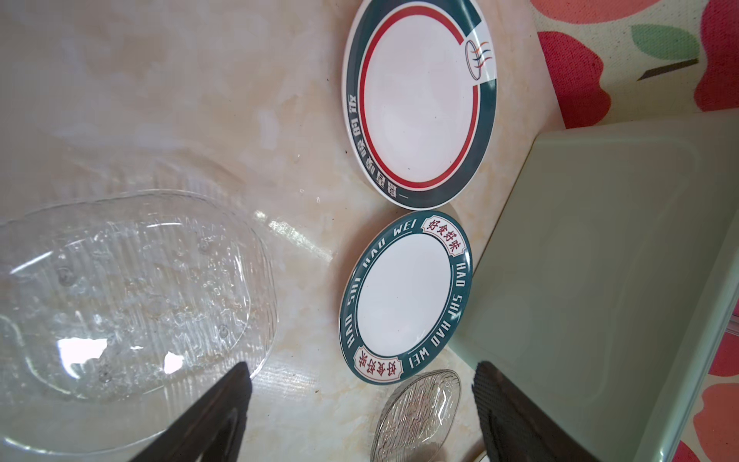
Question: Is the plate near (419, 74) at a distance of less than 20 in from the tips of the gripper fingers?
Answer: yes

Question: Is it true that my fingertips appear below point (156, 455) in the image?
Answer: no

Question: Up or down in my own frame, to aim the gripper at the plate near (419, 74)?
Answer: up

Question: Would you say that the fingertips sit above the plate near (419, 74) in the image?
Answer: no

